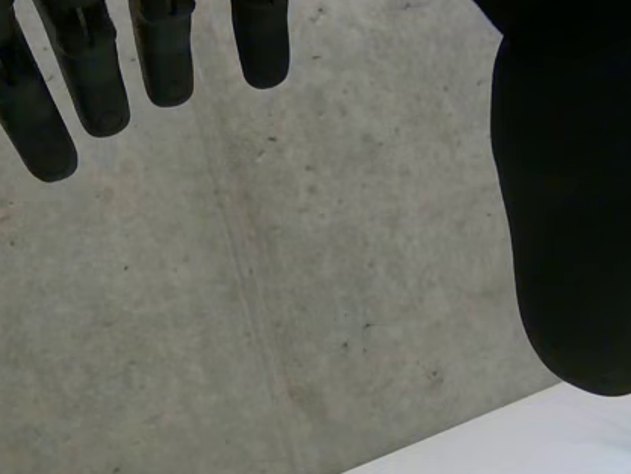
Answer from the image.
depth reading for the point at (x=270, y=226) ... 29 inches
the point at (x=320, y=271) distance to camera ... 30 inches
nearer item, the point at (x=491, y=412) vs the point at (x=35, y=397) ... the point at (x=35, y=397)
the point at (x=56, y=456) observed depth ... 24 inches
camera depth of the point at (x=31, y=270) ... 25 inches
distance between the point at (x=491, y=412) and the point at (x=31, y=270) ... 24 inches
straight-line distance the point at (x=6, y=371) to the point at (x=56, y=456) ... 4 inches
real distance the point at (x=270, y=226) to the point at (x=320, y=271) ... 3 inches
